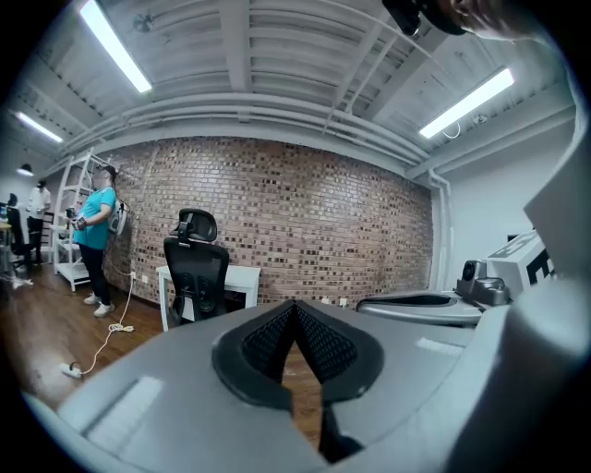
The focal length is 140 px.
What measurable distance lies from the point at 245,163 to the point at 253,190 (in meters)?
0.369

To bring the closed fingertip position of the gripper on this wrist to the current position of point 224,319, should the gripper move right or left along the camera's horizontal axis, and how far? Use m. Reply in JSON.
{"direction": "left", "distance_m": 0.050}

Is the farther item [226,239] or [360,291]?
[360,291]

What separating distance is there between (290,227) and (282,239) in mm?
166

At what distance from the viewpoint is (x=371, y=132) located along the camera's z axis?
1431 mm

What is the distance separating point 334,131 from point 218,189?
62.91 inches

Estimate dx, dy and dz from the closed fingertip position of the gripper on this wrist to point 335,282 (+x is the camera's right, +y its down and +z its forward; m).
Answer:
(0.490, 0.545, 1.503)

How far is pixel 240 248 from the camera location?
146.8cm

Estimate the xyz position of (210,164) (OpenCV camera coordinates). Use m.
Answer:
(-1.044, -0.846, 1.448)

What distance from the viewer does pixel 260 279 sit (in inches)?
58.36

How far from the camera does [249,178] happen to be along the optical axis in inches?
59.93

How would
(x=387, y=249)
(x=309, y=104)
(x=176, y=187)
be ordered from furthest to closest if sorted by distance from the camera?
(x=387, y=249) > (x=176, y=187) > (x=309, y=104)

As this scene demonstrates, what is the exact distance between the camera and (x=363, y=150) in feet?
5.846

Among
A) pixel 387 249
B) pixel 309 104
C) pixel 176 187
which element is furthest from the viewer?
pixel 387 249

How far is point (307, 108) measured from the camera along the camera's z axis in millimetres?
1195

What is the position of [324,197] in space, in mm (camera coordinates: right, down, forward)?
(362, -447, 1650)

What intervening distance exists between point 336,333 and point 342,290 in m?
1.785

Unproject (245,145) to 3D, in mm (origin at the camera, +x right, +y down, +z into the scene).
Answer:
(-631, -1117, 1527)

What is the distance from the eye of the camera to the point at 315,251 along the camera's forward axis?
1595 mm

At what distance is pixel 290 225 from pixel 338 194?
0.738 meters

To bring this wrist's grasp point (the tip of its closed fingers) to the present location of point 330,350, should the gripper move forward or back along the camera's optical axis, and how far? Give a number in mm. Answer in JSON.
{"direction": "back", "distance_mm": 46}

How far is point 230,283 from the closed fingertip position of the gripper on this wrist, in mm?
977

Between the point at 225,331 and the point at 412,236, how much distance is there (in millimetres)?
2640

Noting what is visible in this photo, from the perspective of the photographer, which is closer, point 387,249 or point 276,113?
point 276,113

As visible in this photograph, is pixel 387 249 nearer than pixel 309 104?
No

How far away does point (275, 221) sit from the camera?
1.545 meters

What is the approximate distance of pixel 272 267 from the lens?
1511 millimetres
